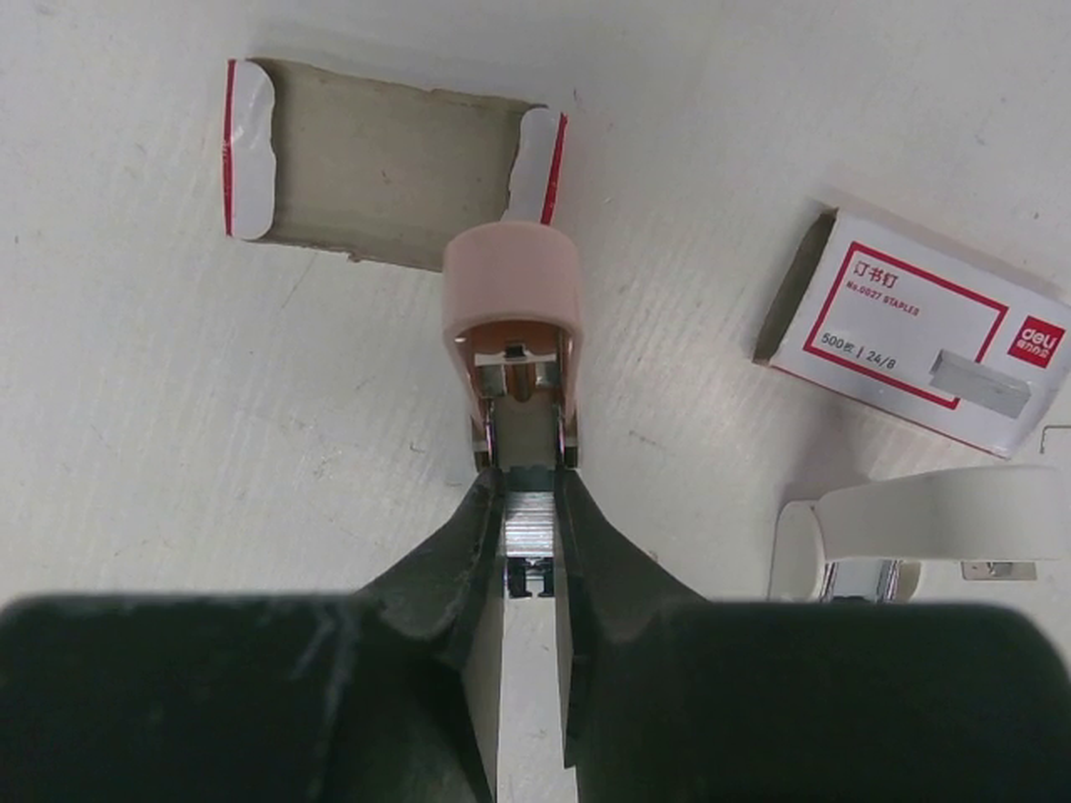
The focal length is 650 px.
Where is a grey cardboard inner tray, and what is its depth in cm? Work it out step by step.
Position in the image: (385, 164)
Opposite edges: (275, 152), (505, 192)
Size in pixels = √((505 − 275)² + (192 − 152)²) = 233 px
Real size ≈ 5.3 cm
Depth = focal length × real size / size in pixels = 650 × 5.3 / 233 = 14.8 cm
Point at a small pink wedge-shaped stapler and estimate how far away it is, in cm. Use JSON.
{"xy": [512, 291], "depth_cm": 9.2}
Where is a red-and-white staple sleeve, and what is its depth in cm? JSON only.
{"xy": [917, 332], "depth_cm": 15.1}
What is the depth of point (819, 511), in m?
0.16
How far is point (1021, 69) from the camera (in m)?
0.15
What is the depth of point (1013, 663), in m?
0.03
